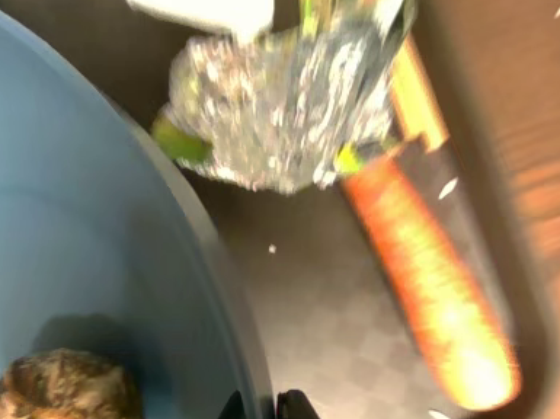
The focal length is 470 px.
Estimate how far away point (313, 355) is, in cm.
19.6
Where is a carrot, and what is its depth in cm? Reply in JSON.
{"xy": [466, 352], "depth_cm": 16.9}
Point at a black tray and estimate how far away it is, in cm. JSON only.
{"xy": [341, 352], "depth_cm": 19.6}
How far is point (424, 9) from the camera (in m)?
0.208
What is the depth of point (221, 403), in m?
0.102
